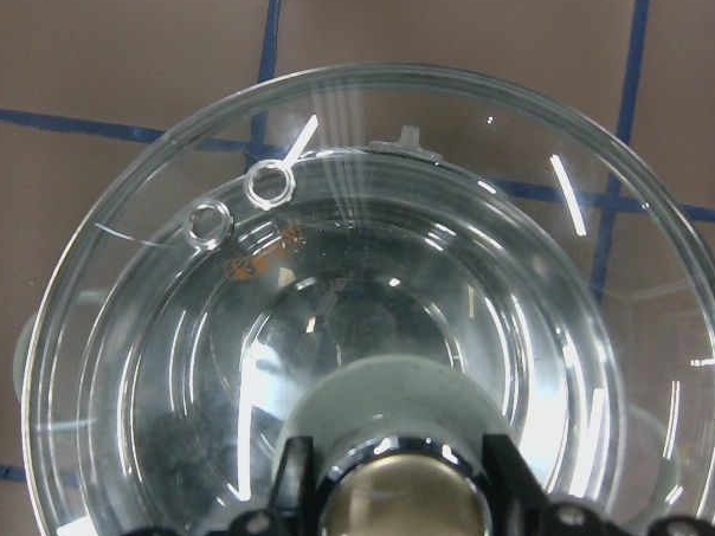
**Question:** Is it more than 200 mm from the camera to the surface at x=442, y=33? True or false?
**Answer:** True

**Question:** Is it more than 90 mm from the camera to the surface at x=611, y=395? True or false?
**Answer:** True

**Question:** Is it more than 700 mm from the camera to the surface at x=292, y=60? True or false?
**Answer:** False

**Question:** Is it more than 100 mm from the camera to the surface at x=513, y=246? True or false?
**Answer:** True

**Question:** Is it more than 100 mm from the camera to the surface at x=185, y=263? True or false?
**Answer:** True

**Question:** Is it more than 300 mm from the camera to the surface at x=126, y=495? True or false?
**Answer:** False

